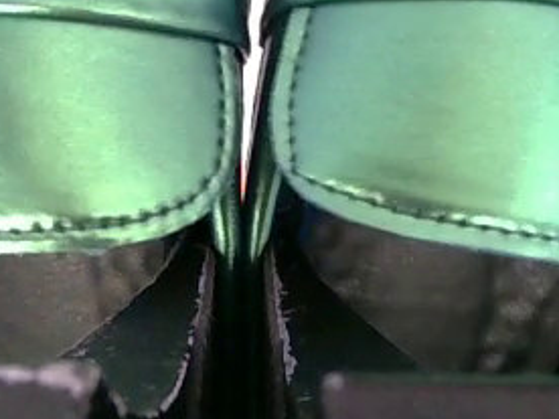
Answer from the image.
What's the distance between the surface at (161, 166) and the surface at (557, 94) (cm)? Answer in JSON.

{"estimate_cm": 5.9}

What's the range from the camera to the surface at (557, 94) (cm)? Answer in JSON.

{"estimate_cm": 11.6}

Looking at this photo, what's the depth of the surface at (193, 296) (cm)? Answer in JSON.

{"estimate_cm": 10.2}

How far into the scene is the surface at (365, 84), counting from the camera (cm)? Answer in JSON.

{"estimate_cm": 11.8}

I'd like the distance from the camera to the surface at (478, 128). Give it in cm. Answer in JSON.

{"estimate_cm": 11.5}

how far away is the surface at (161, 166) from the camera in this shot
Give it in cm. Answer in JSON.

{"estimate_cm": 11.7}

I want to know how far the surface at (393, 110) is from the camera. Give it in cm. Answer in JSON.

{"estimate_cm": 11.6}

